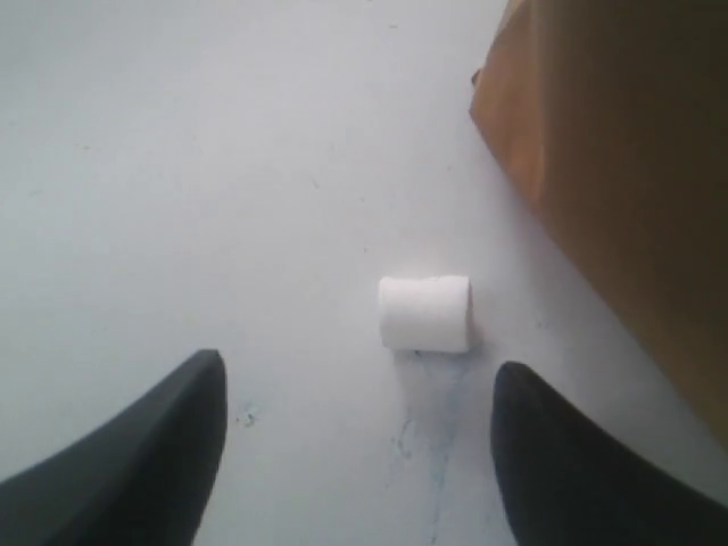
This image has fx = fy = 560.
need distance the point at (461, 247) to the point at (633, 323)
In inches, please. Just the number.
2.1
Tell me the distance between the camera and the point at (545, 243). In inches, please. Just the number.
6.7
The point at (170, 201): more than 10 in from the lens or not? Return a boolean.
False
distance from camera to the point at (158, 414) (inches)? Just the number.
3.5
